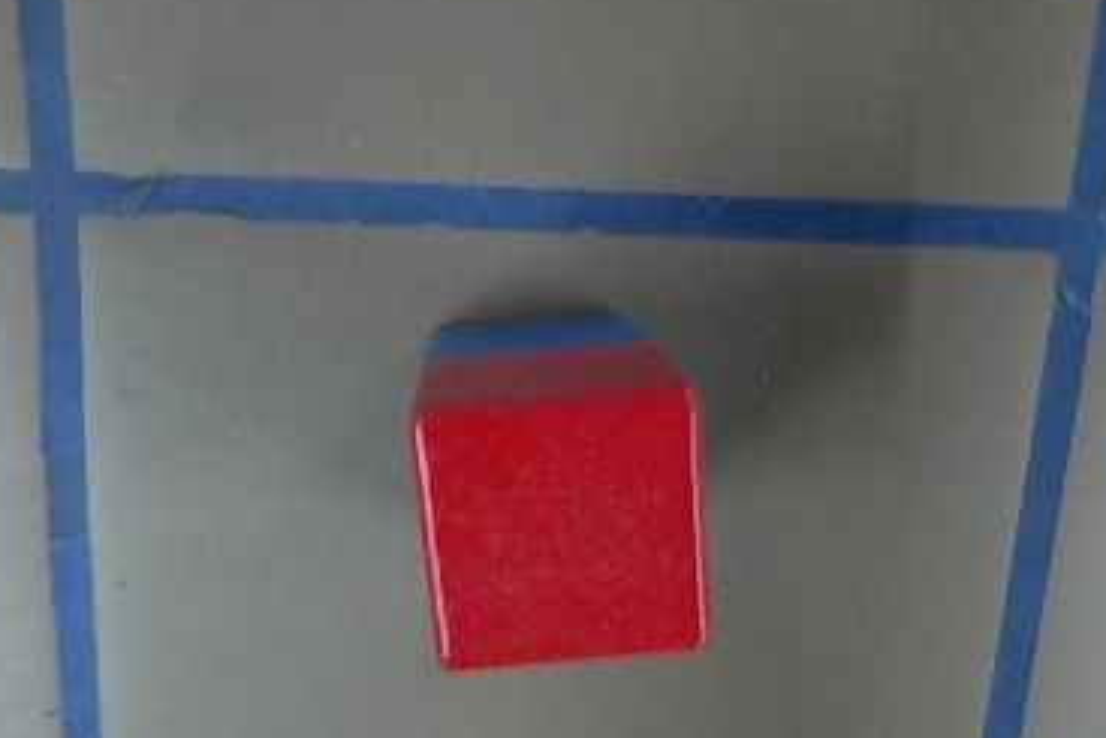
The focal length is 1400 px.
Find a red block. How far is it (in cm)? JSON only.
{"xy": [559, 429], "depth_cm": 24.2}
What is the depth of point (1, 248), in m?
0.318
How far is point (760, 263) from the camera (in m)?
0.322
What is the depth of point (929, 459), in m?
0.337
